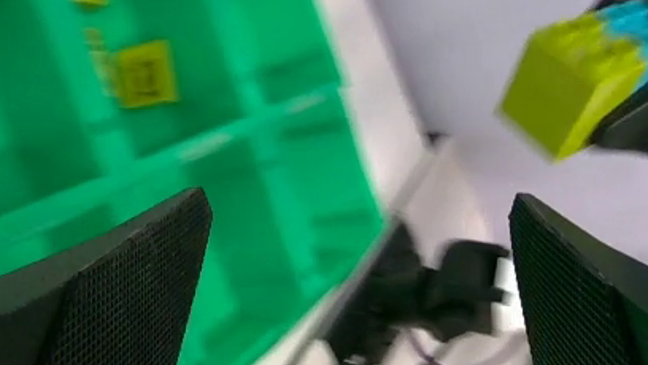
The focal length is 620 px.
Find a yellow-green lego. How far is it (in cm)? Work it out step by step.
Pixel: (578, 70)
Edge pixels: (522, 131), (607, 35)
Span in the image = √((607 − 522)² + (131 − 35)²) = 128 px
True span ≈ 4.4 cm
Depth = focal length × true span ÷ span in the image = 620 × 4.4 ÷ 128 = 21.3 cm
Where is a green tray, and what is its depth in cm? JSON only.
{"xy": [10, 157], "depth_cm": 36.8}
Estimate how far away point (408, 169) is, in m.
0.798
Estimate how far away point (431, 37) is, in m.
0.809
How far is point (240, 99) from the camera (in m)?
0.436
